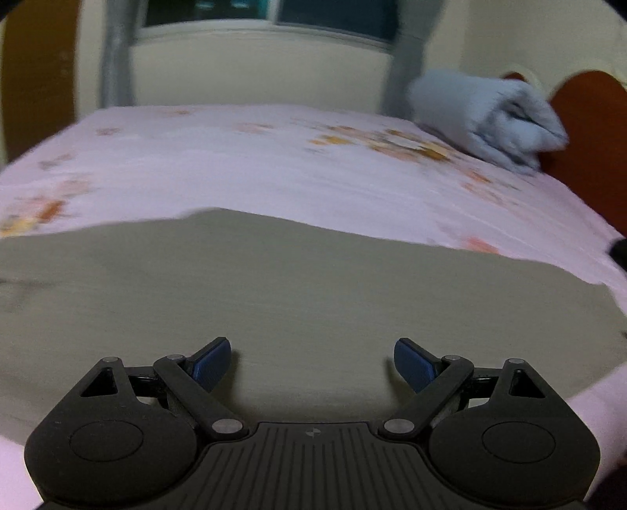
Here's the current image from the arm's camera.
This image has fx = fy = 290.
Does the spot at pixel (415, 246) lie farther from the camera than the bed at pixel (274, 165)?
No
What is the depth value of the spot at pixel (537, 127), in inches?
27.9 in
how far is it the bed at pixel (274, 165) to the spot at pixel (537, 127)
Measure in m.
0.949 m
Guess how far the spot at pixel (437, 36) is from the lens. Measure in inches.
50.3 in
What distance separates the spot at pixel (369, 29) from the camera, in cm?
129.5 cm
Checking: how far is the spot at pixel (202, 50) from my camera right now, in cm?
119.6 cm
